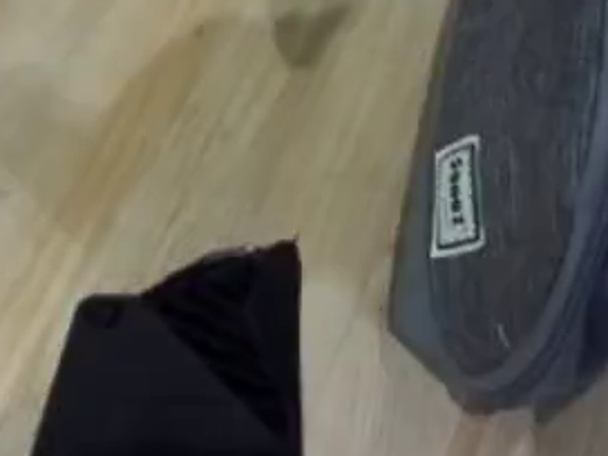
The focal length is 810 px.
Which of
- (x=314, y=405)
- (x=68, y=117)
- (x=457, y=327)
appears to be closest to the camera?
(x=457, y=327)

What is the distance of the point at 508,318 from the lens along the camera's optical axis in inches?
9.17

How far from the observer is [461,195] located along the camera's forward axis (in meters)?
0.252

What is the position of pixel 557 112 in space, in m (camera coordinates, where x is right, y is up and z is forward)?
(0.070, 0.032, 0.223)

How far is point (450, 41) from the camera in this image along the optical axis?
300mm

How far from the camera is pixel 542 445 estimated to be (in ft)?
0.903

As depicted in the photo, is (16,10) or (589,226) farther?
(16,10)

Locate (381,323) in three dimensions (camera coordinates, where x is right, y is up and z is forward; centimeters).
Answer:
(2.7, -3.3, 28.5)

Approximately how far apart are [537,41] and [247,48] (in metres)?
0.124

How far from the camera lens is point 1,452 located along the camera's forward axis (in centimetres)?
26.0

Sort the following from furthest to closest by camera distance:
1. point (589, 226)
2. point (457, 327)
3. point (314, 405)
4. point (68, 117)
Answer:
point (68, 117) → point (314, 405) → point (457, 327) → point (589, 226)

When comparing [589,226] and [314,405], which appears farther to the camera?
[314,405]

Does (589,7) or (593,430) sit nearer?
(589,7)

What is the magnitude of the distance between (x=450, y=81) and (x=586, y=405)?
0.121 metres

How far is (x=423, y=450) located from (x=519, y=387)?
4.6 centimetres

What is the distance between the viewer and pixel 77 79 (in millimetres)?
307

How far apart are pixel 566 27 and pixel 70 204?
176 mm

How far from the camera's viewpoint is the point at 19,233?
28.5 centimetres

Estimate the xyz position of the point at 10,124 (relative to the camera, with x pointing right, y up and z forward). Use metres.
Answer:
(-0.108, 0.038, 0.299)

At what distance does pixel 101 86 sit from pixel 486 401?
0.180m

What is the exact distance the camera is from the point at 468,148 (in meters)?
0.254

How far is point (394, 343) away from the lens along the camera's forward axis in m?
0.283

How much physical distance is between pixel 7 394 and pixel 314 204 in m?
0.122
